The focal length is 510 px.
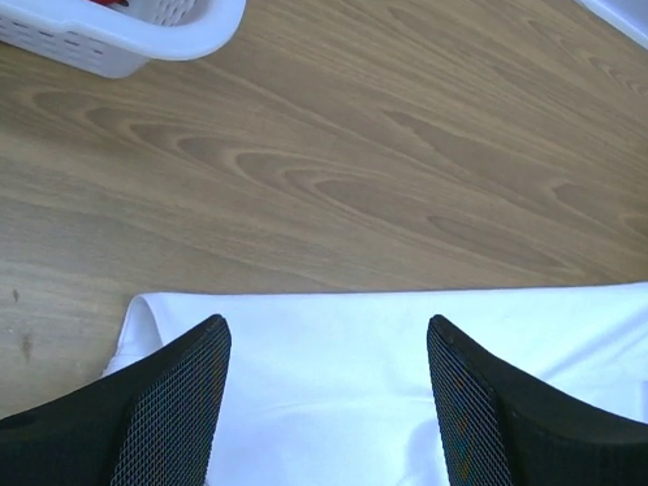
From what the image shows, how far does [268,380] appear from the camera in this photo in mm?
304

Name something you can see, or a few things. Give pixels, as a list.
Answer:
- white cloth (422,373)

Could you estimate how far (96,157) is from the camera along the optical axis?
289 mm

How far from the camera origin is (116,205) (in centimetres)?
28.9

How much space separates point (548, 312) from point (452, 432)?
1.164 ft

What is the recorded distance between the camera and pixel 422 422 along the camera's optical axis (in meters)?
0.345

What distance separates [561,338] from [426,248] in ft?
0.514

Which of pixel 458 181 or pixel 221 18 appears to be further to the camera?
pixel 458 181

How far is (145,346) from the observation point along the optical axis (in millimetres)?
278

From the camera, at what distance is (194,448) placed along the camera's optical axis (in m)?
0.114

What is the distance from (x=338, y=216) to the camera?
35.3cm

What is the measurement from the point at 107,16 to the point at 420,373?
0.919ft

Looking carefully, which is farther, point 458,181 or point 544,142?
point 544,142

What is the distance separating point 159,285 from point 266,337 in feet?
0.228

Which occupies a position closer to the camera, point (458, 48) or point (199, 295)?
point (199, 295)

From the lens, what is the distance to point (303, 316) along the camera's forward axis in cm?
32.4

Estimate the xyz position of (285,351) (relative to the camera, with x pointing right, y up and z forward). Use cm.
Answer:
(-2.3, -6.7, 31.3)

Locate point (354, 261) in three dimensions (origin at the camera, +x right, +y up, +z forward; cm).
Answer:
(2.1, -1.3, 35.1)
